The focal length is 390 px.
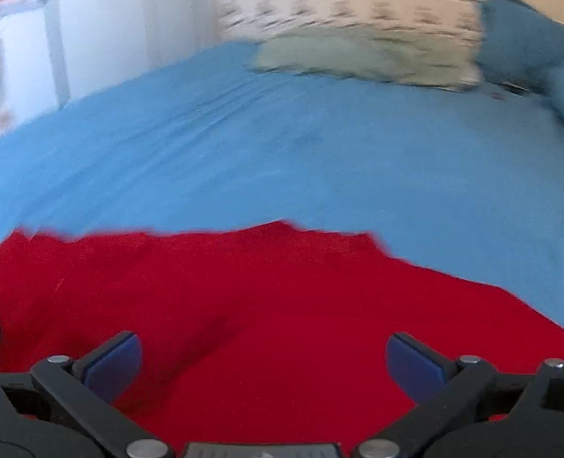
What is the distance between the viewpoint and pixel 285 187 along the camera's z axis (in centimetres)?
44.3

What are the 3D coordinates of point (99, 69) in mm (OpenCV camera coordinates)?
(-651, -591, 1237)

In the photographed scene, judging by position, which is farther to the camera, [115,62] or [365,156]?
[115,62]

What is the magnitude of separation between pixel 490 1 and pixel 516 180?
0.992m

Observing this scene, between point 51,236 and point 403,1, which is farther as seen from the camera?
point 403,1

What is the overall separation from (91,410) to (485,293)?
297mm

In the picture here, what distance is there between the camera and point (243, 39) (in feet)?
4.504

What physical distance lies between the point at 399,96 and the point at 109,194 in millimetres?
607

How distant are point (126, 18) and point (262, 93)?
980mm

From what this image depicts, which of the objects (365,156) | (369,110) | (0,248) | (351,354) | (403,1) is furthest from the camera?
(403,1)

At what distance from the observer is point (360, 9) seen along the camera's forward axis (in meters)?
1.240

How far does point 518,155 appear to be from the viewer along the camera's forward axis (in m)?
0.522

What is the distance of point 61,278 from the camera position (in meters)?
0.311

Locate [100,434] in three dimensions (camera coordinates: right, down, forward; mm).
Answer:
(-33, 37, 59)

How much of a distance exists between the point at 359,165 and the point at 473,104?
0.450 metres

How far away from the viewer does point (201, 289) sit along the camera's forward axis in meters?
0.301

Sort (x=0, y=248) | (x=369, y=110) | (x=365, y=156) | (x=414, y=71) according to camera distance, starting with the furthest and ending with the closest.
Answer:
(x=414, y=71) → (x=369, y=110) → (x=365, y=156) → (x=0, y=248)

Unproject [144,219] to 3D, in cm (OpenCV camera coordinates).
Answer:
(-14.3, -1.1, 39.4)

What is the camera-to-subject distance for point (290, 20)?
1307mm

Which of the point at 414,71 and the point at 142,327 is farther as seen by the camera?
the point at 414,71

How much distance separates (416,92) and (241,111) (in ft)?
1.320

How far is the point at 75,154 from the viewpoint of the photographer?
0.559 metres

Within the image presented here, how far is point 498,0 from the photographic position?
40.43 inches
